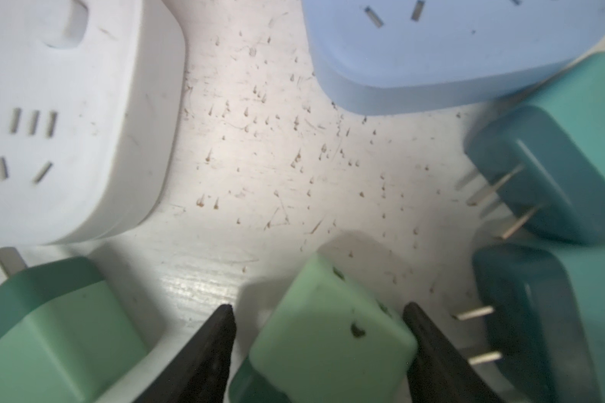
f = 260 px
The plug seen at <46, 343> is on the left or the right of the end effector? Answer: From what I can see, left.
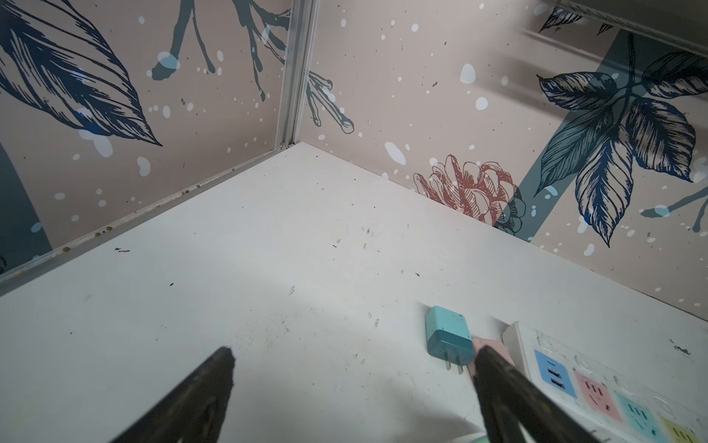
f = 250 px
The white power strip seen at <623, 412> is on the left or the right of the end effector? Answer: From what I can see, right.
